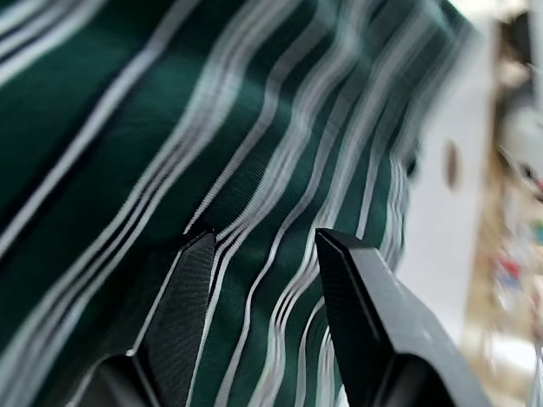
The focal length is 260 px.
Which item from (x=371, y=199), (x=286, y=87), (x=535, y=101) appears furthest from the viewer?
(x=535, y=101)

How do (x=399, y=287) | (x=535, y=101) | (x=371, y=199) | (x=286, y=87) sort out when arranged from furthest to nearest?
(x=535, y=101) > (x=371, y=199) > (x=286, y=87) > (x=399, y=287)

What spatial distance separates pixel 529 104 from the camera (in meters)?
0.37

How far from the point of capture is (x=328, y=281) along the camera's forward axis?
8.7 centimetres

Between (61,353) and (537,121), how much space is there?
0.52 metres

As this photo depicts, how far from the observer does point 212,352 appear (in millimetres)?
97

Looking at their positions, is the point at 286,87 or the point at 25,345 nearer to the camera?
the point at 25,345

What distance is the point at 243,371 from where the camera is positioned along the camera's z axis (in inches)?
4.19

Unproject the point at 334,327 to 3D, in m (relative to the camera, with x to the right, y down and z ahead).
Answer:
(0.019, 0.037, 0.077)

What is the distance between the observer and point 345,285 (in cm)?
6.7

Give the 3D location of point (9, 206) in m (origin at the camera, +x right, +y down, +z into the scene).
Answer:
(-0.061, 0.001, 0.060)

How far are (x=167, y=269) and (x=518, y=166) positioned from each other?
21.06 inches

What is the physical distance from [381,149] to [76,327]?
17.2cm

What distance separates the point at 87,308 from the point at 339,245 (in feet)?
0.24

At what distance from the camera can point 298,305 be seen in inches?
4.56

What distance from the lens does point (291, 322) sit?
0.12m

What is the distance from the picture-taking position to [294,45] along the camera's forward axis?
0.11 m

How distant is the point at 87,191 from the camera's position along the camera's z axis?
0.07 meters

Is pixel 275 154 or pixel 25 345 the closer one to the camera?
pixel 25 345

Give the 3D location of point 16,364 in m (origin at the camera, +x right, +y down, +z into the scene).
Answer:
(-0.064, 0.040, 0.061)

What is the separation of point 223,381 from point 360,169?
12.7 centimetres

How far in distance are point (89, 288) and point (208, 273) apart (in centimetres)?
3.5
